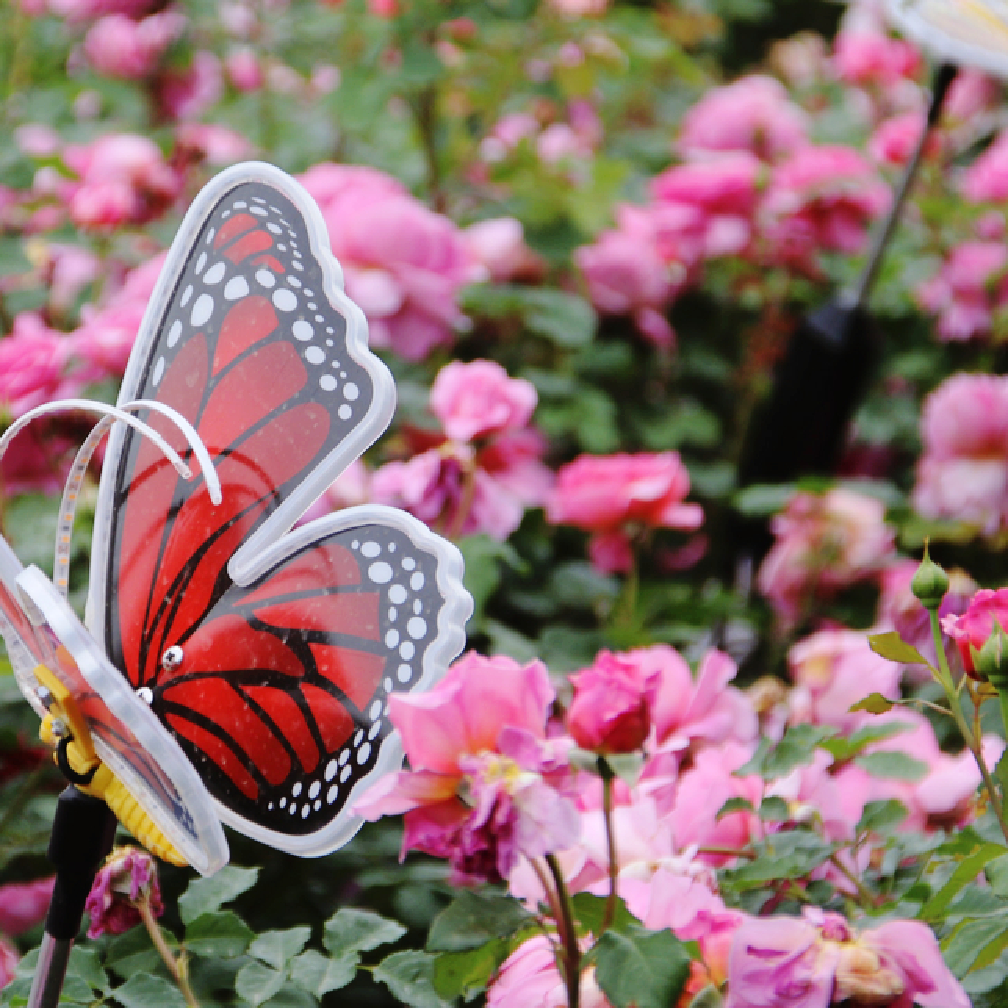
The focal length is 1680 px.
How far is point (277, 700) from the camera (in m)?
0.597
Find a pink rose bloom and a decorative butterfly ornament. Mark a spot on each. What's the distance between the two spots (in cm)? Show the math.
Pink rose bloom: pixel (479, 770), depth ~ 59.3 cm
Decorative butterfly ornament: pixel (202, 539), depth ~ 60.7 cm
Gap in the image plane ~ 12.8 cm
Depth gap = 60.7 - 59.3 = 1.4 cm
Distance = sqrt(gap in the image plane**2 + depth gap**2) = sqrt(12.8**2 + 1.4**2) = 12.9 cm
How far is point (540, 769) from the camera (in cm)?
59.5
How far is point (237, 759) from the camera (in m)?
0.598
